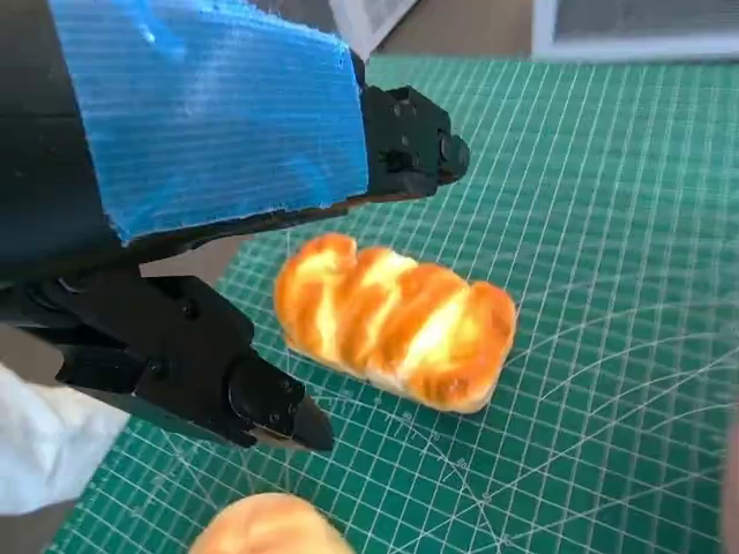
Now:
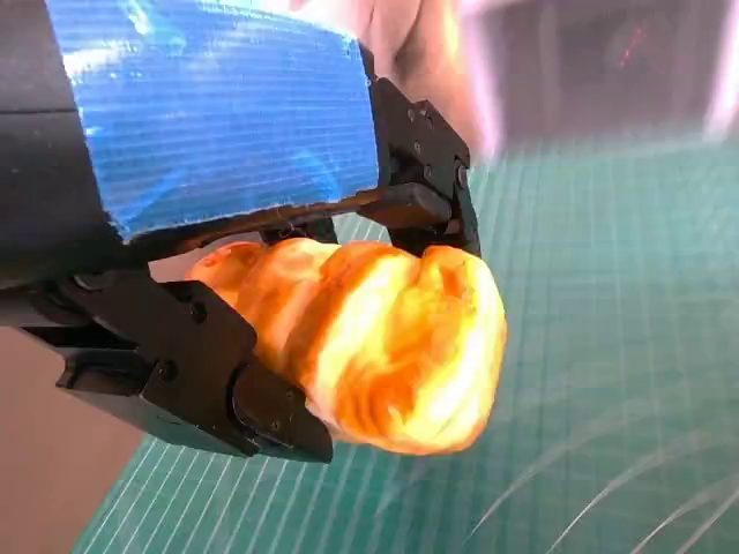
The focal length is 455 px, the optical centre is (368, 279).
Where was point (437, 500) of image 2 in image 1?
hidden
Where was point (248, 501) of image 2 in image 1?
hidden
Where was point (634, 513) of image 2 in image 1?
[626, 381]
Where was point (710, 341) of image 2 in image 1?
[730, 262]
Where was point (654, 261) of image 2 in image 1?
[703, 183]
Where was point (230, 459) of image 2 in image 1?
hidden
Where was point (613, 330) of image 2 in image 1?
[648, 241]
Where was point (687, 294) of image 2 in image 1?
[724, 218]
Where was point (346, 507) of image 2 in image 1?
hidden
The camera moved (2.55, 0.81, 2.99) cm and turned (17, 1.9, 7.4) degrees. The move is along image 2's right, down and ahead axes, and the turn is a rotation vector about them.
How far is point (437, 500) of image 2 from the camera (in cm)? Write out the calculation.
In image 1: hidden, so can't triangulate
Depth by eye ≈ 16.6 cm
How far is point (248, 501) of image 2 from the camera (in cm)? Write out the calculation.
In image 1: hidden, so can't triangulate
Depth by eye ≈ 19.0 cm
